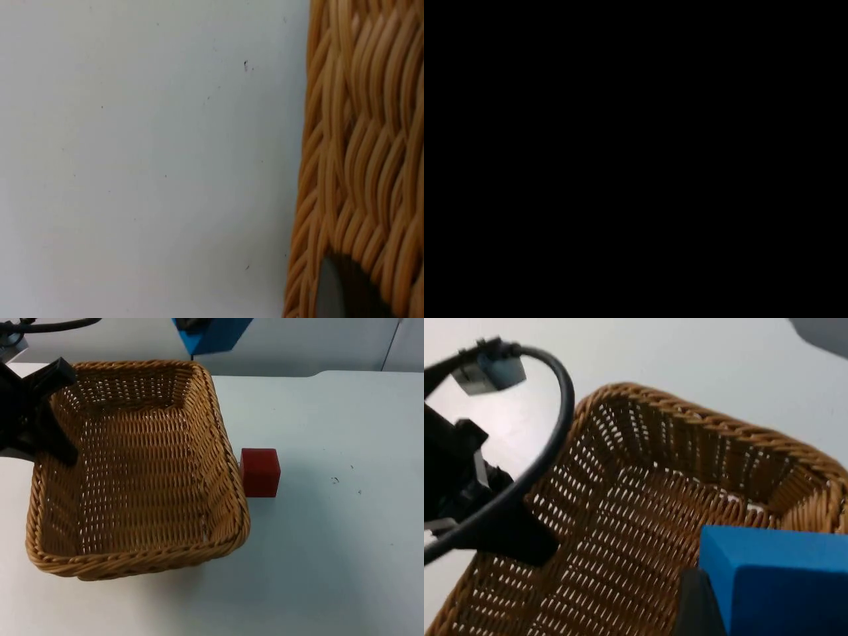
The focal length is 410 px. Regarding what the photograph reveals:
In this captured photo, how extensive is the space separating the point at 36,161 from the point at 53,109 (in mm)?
23

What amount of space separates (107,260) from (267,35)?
0.465 ft

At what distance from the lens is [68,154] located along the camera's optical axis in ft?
0.583

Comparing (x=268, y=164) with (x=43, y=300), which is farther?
(x=268, y=164)

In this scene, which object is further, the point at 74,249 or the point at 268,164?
the point at 268,164

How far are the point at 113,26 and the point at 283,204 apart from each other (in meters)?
0.145

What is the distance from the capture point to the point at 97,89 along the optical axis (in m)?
0.179

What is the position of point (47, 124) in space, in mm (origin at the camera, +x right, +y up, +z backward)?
(-69, 18, -170)

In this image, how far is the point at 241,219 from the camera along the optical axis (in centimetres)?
24.3

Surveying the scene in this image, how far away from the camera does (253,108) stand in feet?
0.743

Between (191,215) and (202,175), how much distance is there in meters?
0.023

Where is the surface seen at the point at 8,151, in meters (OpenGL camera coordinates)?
(-0.082, 0.006, -0.164)

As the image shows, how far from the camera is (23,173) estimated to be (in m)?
0.169

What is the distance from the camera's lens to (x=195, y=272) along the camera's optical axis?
232 mm

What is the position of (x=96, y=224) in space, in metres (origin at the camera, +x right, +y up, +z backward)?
(-0.055, -0.028, -0.192)

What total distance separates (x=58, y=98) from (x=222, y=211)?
109mm

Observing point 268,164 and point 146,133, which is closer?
point 146,133

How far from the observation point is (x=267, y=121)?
23.3cm

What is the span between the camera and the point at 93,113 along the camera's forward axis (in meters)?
0.180

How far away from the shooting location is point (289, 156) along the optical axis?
0.818 ft

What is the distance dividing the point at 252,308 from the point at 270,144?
10.8 cm
